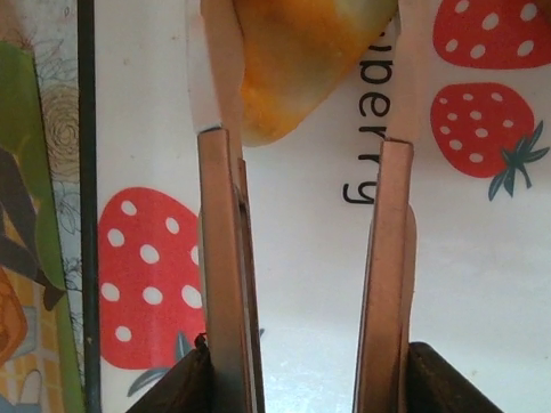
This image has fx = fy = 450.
<question>Which is the closer of the two, the golden pastry at (308, 10) or the surface at (34, 326)?</question>
<answer>The golden pastry at (308, 10), it seems.</answer>
<question>Please determine how far apart the golden pastry at (308, 10) and the strawberry-print tray at (526, 318) are. Measure in metres. Round it.</question>
<answer>approx 0.13 m</answer>
<question>Measure the surface at (179, 105) to the surface at (400, 397), straight line. Measure in metres. Round it.</question>
<answer>About 0.13 m, straight-line.</answer>
<question>The surface at (414, 370) or the strawberry-print tray at (526, 318), which one's closer?</question>
<answer>Closer: the surface at (414, 370)</answer>
<question>the surface at (179, 105) further from lens than the surface at (400, 397)</question>
<answer>Yes</answer>
<question>What's the camera depth reading for the surface at (371, 69)? Measure in metres. Round it.</question>
<answer>Approximately 0.16 m.</answer>
<question>distance from camera to the surface at (160, 148)? Measure in metres. Round it.</question>
<answer>0.17 m or so.</answer>
<question>Please report the distance between the lens and the surface at (127, 366). Measure in metres. Round it.</question>
<answer>The camera is 0.17 m from the surface at (127, 366).</answer>
